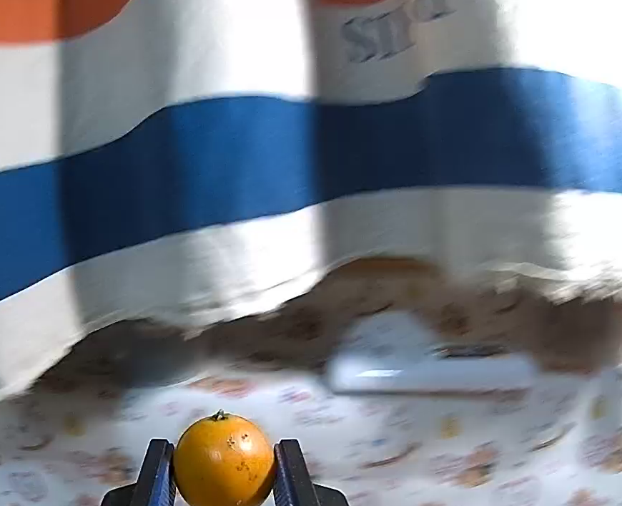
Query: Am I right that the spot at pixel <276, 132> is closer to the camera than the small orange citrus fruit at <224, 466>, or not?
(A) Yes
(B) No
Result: (B)
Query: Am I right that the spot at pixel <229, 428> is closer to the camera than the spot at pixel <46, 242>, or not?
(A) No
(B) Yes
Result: (B)
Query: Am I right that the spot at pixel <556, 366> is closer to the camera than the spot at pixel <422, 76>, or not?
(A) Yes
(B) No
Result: (B)
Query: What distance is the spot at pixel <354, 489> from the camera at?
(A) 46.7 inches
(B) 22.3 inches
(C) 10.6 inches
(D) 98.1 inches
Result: (C)
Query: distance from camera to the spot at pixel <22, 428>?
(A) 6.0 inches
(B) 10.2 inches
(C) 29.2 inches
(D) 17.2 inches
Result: (B)
